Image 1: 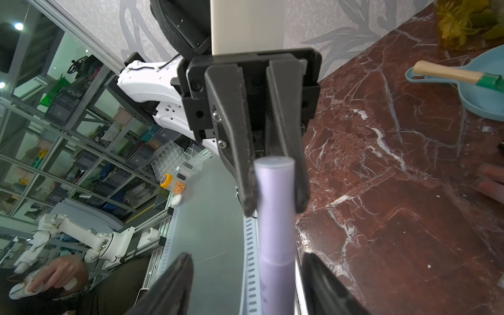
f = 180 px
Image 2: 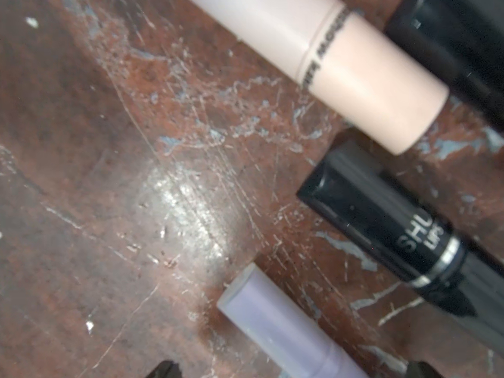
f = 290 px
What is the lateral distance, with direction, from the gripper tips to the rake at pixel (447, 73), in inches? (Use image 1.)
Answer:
13.5 in to the right
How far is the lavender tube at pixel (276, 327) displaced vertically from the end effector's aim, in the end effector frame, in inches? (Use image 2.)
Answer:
0.6 in up
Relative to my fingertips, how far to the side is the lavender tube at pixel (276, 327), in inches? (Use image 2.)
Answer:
0.2 in to the left
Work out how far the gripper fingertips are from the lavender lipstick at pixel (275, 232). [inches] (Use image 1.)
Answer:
1.4 in
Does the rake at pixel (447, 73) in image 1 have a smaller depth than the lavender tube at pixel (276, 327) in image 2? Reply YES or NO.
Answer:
NO
